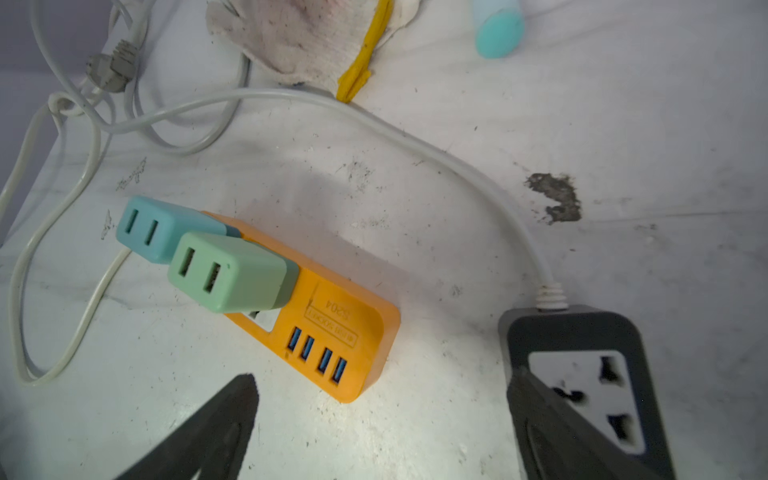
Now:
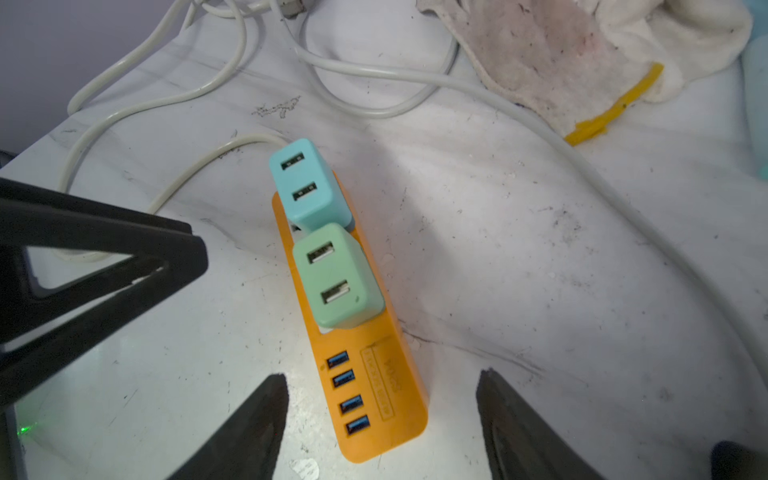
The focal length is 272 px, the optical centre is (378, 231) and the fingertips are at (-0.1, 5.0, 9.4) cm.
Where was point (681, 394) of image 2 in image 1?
[468, 284]
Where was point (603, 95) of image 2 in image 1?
[353, 43]
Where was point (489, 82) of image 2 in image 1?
[273, 74]
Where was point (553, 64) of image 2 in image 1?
[311, 33]
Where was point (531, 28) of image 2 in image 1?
[284, 10]
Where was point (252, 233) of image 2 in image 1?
[136, 292]
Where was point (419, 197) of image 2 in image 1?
[246, 203]
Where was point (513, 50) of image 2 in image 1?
[276, 37]
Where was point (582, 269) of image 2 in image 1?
[376, 208]
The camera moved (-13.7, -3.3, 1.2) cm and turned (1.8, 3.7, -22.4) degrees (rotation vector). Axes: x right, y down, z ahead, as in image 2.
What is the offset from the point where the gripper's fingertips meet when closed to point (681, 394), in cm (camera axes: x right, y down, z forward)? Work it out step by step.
Match in image 1: (468, 284)
Lens distortion: small
With the camera's turn undone = (468, 284) rotated by (-1.8, -3.7, 22.4) degrees = (422, 319)
Disparity in x = 422 - 681 = -259 px
Pixels from centre = 422 - 378 = 44 px
Depth = (focal length · move right - pixels from centre · move ahead) / disparity = (272 · (-13.7) - 44 · 1.2) / (-259) = (-3726.4 - 52.8) / (-259) = -3779.2 / (-259) = 14.6 cm
Right of the camera ≈ 16.4 cm
Down from the camera ≈ 8.2 cm
Offset = (right, down, depth) - fingertips = (16.4, 8.2, 14.6) - (-0.1, 5.0, 9.4) = (16.5, 3.2, 5.2) cm
Would the fingertips close on that exact spot? no
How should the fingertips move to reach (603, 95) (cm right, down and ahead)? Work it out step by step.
Match in image 1: (353, 43)
Lens distortion: small
With the camera's turn undone = (353, 43) rotated by (-1.8, -3.7, 22.4) degrees = (407, 56)
Disparity in x = 407 - 603 = -196 px
Pixels from centre = 407 - 378 = 29 px
Depth = (focal length · move right - pixels from centre · move ahead) / disparity = (272 · (-13.7) - 29 · 1.2) / (-196) = (-3726.4 - 34.8) / (-196) = -3761.2 / (-196) = 19.2 cm
Right of the camera ≈ 16.0 cm
Down from the camera ≈ -9.0 cm
Offset = (right, down, depth) - fingertips = (16.0, -9.0, 19.2) - (-0.1, 5.0, 9.4) = (16.1, -14.0, 9.8) cm
Would the fingertips close on that exact spot? no
